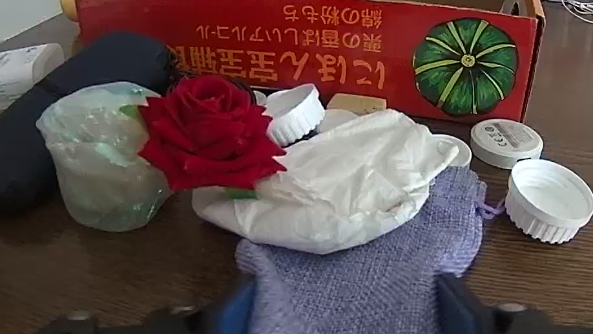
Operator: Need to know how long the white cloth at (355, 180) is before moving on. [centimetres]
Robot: 10.5 centimetres
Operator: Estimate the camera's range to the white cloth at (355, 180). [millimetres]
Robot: 201 millimetres
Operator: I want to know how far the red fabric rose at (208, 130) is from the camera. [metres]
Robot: 0.176 metres
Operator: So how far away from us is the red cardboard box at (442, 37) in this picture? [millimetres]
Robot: 254 millimetres
